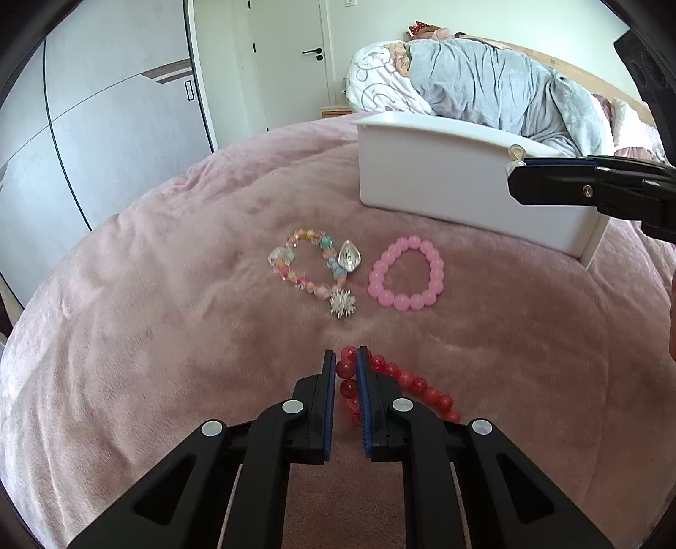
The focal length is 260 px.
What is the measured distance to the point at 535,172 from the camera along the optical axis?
0.275 ft

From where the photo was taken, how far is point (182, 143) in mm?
1155

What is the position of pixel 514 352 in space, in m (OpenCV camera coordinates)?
(0.121, 0.042, 0.148)

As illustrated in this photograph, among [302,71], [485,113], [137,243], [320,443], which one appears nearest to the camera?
[320,443]

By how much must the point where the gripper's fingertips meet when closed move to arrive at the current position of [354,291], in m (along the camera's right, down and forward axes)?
(0.011, -0.035, 0.070)

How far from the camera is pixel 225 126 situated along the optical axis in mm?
1838

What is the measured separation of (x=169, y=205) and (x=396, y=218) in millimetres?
327

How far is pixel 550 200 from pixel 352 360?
123mm

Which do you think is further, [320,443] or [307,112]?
[307,112]

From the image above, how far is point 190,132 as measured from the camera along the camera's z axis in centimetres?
116.5

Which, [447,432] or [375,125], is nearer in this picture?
[447,432]

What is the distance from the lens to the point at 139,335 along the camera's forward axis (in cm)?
15.5

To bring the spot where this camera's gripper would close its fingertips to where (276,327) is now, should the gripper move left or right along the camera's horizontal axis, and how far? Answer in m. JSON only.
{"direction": "left", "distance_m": 0.043}

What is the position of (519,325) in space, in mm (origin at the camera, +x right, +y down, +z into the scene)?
(135, 26, 161)

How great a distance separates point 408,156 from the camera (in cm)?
22.4

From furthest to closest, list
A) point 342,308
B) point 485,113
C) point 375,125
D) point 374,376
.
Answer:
point 485,113 → point 375,125 → point 342,308 → point 374,376

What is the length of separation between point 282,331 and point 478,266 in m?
0.172

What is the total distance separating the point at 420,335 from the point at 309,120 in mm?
2301

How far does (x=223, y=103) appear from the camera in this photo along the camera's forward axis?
66.10 inches

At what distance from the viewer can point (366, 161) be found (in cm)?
24.8

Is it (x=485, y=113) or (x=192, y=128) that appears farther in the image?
(x=192, y=128)

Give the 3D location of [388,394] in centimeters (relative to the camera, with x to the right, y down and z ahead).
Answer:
(1.7, 3.7, 8.7)

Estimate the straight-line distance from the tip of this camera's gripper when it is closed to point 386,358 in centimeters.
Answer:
4.0

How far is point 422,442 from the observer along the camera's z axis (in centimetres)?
6.1

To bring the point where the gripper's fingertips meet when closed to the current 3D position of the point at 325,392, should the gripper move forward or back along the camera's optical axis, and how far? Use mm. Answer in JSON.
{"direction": "back", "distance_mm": 41}

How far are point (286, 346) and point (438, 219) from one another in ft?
0.693

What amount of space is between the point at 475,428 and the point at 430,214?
24.3cm
